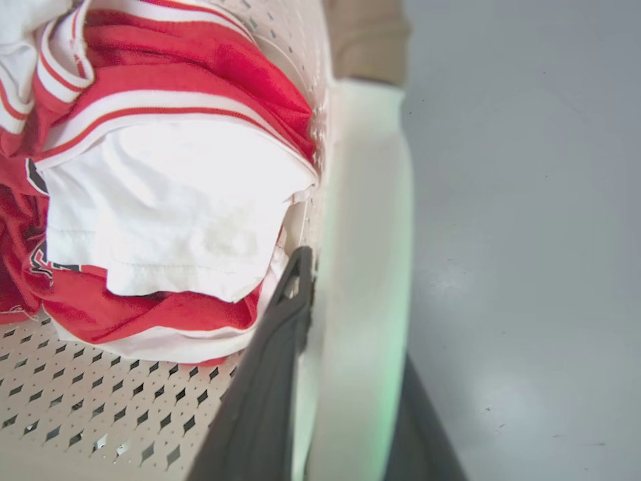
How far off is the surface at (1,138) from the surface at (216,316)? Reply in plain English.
Straight line: 144 millimetres.
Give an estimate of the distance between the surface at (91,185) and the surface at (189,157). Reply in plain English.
Roughly 52 millimetres in a straight line.
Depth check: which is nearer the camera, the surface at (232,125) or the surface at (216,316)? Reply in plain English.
The surface at (232,125) is nearer.
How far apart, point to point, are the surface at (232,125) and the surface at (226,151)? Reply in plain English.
13 millimetres
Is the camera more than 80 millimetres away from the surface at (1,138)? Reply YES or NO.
YES
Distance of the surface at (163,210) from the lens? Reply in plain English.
Looks like 168 millimetres.
